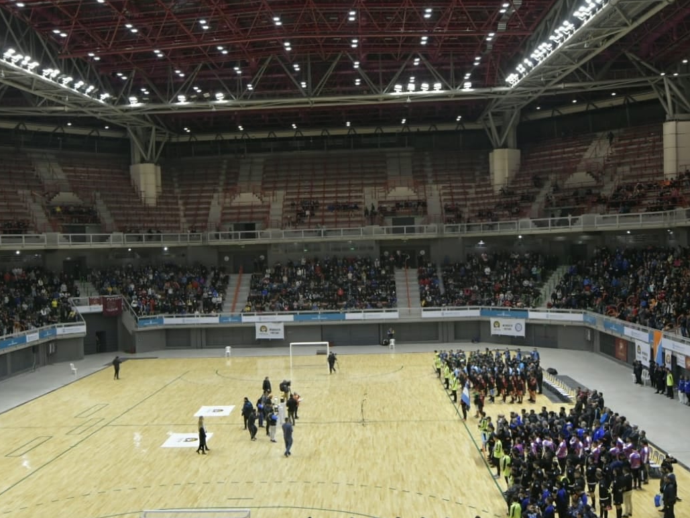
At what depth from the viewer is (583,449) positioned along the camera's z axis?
18.0m

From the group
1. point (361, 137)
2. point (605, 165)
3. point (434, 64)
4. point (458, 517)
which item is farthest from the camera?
point (361, 137)

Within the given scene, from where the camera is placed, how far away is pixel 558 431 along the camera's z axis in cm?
1947

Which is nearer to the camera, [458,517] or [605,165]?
[458,517]

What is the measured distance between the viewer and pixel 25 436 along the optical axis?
25.2m

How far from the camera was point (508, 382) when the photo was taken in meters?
28.6

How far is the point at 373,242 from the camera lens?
5392 centimetres

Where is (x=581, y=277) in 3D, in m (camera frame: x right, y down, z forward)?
(14.90, 1.17, 44.67)

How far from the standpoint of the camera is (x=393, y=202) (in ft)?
183

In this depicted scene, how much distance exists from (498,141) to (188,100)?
80.6ft

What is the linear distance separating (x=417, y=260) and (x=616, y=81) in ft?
60.4

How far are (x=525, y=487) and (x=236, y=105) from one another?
3233 cm

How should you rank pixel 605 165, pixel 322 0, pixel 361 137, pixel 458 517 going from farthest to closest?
1. pixel 361 137
2. pixel 605 165
3. pixel 322 0
4. pixel 458 517

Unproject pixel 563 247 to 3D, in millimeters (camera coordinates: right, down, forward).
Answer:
(15489, -827, 50125)

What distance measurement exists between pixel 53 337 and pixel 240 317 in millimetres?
11491

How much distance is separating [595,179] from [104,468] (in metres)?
40.9

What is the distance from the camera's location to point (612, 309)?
37884 millimetres

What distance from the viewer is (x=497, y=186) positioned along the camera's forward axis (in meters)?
55.2

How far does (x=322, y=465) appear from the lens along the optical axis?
68.6 ft

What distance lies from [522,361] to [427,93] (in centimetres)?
1826

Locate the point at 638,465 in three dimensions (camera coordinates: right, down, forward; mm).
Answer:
(7330, 5152, 17631)

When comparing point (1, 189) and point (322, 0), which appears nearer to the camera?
point (322, 0)

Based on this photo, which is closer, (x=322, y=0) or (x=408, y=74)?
(x=322, y=0)
